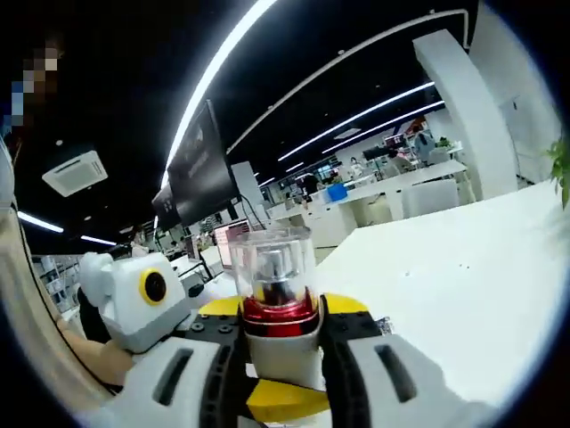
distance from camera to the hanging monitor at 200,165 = 60.7cm.
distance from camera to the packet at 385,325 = 35.9cm.
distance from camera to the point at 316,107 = 338.0cm.
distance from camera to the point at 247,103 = 257.4cm.
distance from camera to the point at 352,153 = 498.3cm.
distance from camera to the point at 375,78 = 252.4cm.
